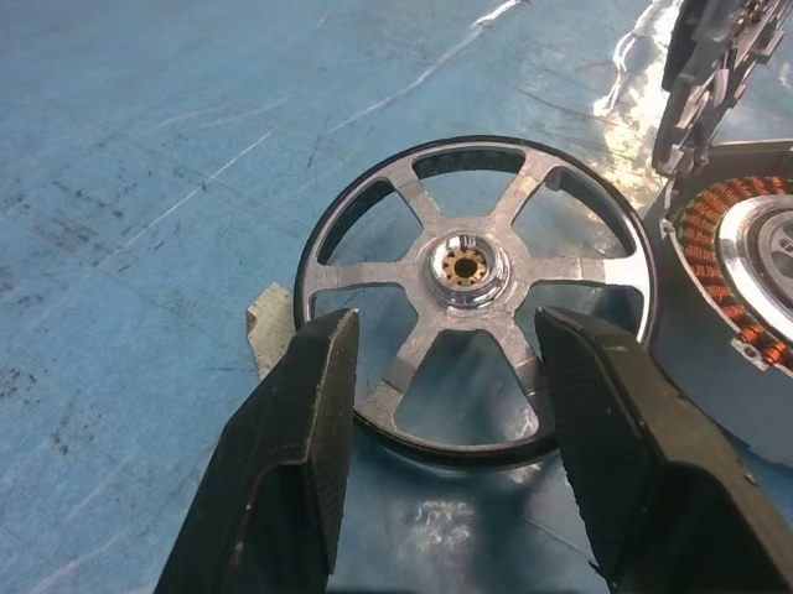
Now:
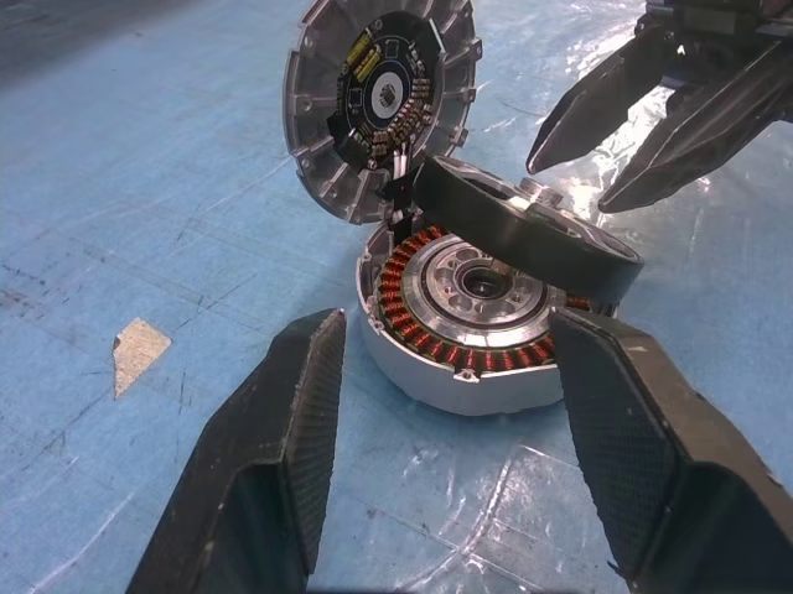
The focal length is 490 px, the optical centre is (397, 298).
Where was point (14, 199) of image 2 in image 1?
[57, 85]
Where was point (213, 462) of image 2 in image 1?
on the gripper
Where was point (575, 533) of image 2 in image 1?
out of view
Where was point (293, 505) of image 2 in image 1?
on the gripper
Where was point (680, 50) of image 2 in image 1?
out of view
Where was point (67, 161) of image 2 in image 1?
[126, 38]
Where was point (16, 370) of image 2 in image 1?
[101, 354]
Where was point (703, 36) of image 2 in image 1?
out of view
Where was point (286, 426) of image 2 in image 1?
on the gripper
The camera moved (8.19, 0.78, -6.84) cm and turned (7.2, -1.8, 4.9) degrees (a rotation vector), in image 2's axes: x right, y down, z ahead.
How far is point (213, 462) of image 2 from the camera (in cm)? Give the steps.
Match in image 1: it moves with the camera, so can't triangulate
Depth by eye ≈ 6.3 cm
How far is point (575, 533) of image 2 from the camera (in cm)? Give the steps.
Match in image 1: out of view, so can't triangulate
Depth by eye ≈ 15.0 cm
